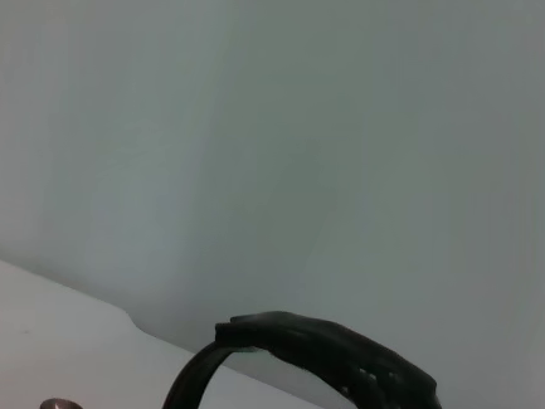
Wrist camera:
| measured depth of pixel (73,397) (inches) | 19.4 |
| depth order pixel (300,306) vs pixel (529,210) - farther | pixel (300,306) |
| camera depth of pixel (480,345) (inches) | 19.5 |
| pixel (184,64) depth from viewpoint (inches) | 23.9 |
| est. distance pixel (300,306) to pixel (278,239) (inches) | 2.0 |
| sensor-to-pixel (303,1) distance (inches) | 21.3 |
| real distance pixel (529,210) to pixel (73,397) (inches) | 12.1 |
